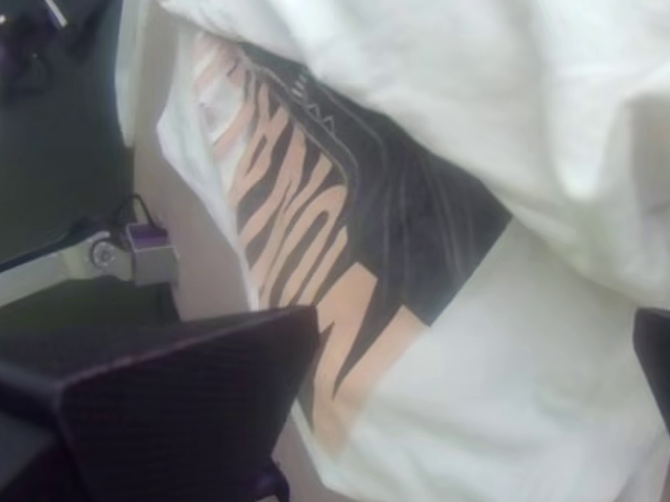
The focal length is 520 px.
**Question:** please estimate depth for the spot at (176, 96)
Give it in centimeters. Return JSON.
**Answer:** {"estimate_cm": 55.3}

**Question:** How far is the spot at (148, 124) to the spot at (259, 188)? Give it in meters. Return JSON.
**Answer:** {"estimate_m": 0.446}

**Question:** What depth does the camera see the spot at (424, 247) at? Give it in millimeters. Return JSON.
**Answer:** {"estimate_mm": 237}

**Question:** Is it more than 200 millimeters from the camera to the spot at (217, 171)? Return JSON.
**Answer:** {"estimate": true}

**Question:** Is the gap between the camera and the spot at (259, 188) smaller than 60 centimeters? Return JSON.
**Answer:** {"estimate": true}

